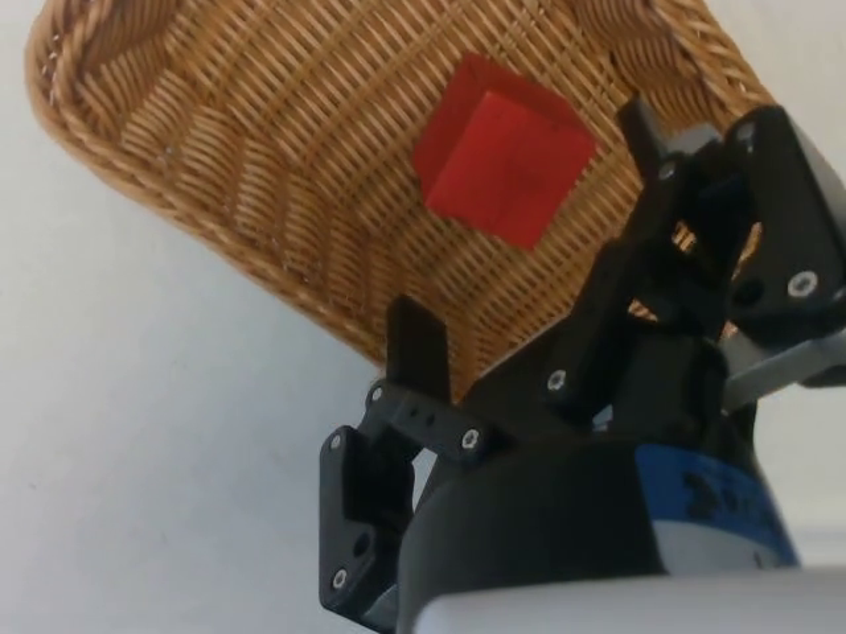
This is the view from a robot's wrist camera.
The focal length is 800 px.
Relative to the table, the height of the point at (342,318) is 64 mm.
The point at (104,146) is 65 mm above the table.
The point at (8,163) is 0 mm above the table.
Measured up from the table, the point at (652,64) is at 34 mm.
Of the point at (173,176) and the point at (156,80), the point at (173,176) is higher.
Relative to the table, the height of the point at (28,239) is 0 mm.
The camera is 335 mm above the table.
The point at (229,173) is 37 mm above the table.
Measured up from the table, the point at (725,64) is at 53 mm.
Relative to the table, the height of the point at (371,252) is 21 mm.
